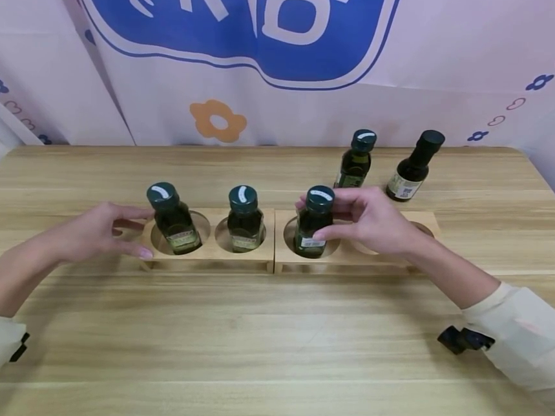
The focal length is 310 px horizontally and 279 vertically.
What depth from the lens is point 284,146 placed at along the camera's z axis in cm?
61.6

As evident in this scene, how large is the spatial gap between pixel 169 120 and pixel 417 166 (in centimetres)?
43.3

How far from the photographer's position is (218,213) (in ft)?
1.442

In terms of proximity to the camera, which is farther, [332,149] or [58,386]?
[332,149]

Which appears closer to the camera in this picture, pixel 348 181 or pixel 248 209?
pixel 248 209

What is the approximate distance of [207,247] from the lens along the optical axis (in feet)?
1.340

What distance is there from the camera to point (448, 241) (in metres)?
0.488

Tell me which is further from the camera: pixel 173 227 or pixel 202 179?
pixel 202 179

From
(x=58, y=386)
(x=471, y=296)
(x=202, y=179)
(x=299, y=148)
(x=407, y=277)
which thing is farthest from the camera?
(x=299, y=148)

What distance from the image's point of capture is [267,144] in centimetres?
61.3

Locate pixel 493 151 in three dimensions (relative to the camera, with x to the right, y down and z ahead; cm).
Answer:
(43.4, -12.7, 62.6)

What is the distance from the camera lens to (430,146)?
1.446 feet

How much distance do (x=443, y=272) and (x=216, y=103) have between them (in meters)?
0.431

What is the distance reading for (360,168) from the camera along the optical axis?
454 millimetres

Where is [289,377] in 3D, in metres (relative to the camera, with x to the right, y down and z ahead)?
(0.014, 0.218, 0.364)

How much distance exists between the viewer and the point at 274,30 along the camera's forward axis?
1.255ft

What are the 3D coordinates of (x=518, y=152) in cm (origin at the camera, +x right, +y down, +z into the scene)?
(48.0, -12.4, 62.2)

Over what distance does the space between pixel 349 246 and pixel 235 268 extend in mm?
163

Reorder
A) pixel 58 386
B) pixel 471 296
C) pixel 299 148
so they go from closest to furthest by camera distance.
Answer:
pixel 471 296 → pixel 58 386 → pixel 299 148

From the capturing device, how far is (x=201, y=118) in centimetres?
55.6

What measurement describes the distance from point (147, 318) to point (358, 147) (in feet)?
1.246

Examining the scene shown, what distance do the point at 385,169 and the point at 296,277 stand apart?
11.62 inches

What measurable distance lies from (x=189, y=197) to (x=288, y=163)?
196 mm
